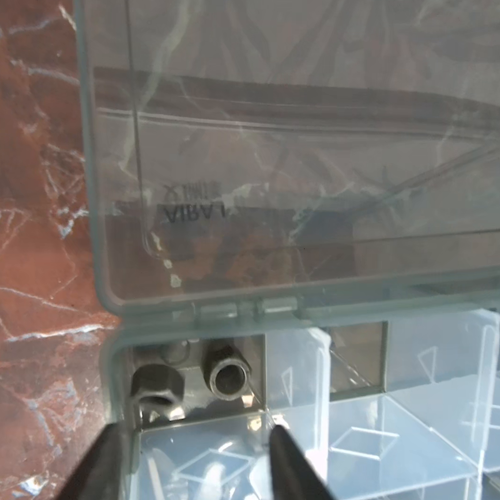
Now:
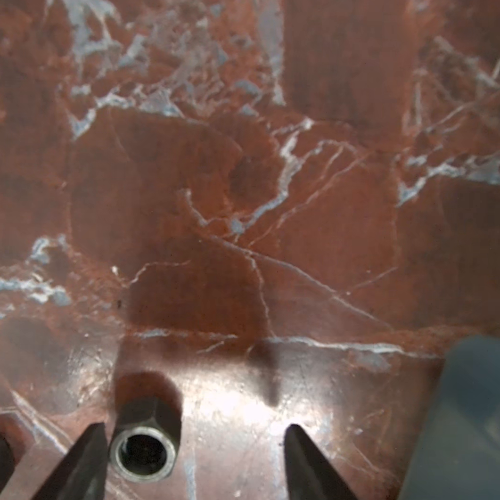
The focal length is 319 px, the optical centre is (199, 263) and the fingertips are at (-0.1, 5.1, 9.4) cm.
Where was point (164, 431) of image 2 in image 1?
out of view
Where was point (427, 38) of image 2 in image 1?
[42, 145]
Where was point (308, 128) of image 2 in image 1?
out of view
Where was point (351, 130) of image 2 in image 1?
[15, 201]
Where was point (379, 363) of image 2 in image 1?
[90, 338]
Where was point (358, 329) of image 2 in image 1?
[67, 319]
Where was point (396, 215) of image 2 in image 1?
[64, 244]
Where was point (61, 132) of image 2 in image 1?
out of view
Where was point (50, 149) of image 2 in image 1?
out of view
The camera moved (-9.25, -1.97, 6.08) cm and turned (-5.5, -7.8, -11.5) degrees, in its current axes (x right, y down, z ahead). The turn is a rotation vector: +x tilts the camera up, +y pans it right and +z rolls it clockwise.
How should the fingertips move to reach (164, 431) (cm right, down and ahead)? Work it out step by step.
Match in image 1: out of view, so can't triangulate
Depth: about 9.7 cm
Right of the camera: about -1.1 cm
Down from the camera: about 4.8 cm
Offset = (right, down, depth) - fingertips = (-1.1, 4.8, 9.7) - (-0.1, 5.1, 9.4) = (-1.0, -0.3, 0.3) cm
Would the fingertips close on that exact spot? yes
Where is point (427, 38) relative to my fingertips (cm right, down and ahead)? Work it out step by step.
Match in image 1: (42, 145)
Lens distortion: small
Corrected for the turn = (42, 145) rotated by (5.5, 7.8, 11.5) degrees = (116, 91)
Parallax in x = 116 - 427 = -311 px
Pixels from centre = 116 - 199 = -83 px
Depth = (focal length * move right - pixels from centre * move ahead) / parallax = (319 * (-9.25) - (-83) * 6.08) / (-311) = (-2950.75 - (-504.64)) / (-311) = -2446.11 / (-311) = 7.9 cm
Right of the camera: about 5.6 cm
Down from the camera: about -5.2 cm
Offset = (right, down, depth) - fingertips = (5.6, -5.2, 7.9) - (-0.1, 5.1, 9.4) = (5.7, -10.3, -1.5) cm
Would the fingertips close on that exact spot? no
